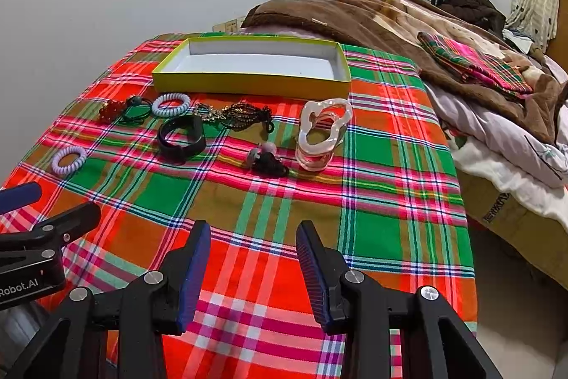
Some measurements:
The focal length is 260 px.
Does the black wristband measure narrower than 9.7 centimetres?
Yes
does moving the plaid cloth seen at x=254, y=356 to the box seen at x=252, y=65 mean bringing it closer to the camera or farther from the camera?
farther
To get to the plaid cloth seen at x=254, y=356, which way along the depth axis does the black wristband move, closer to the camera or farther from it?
closer
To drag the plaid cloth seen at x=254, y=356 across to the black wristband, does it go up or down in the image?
up
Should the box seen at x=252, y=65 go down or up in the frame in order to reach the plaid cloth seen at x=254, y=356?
down
